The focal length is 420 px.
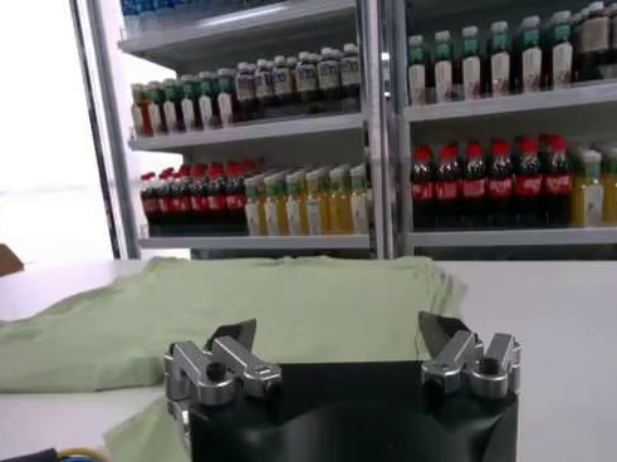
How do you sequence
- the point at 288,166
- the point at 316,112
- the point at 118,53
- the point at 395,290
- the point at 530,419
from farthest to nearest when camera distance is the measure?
the point at 118,53, the point at 288,166, the point at 316,112, the point at 395,290, the point at 530,419

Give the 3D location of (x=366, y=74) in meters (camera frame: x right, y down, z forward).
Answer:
(0.151, -0.406, 1.079)

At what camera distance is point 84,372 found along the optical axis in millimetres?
411

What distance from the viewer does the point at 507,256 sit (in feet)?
4.221

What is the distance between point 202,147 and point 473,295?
1487mm

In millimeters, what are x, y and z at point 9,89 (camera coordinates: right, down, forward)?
(-1764, -834, 2541)

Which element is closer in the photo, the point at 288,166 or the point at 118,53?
the point at 288,166

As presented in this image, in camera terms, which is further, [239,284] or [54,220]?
[54,220]

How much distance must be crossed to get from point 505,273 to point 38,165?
2.797 metres

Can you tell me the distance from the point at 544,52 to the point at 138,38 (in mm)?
1310

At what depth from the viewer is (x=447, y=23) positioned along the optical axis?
1.363 meters

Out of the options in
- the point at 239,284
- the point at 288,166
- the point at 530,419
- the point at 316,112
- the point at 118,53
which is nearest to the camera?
the point at 530,419

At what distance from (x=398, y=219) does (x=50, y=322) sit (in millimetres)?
855

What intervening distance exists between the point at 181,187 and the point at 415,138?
2.746 feet

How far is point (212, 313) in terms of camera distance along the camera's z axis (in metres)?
0.551

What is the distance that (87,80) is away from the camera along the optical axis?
1426mm

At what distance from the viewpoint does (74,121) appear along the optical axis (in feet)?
7.951

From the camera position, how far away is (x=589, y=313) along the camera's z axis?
429mm

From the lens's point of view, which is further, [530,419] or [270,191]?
[270,191]

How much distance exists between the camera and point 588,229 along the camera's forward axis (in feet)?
3.380

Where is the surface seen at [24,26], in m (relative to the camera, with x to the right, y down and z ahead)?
(-1.590, -1.144, 2.415)

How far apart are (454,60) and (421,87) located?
11.3 centimetres

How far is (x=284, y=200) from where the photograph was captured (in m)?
1.357
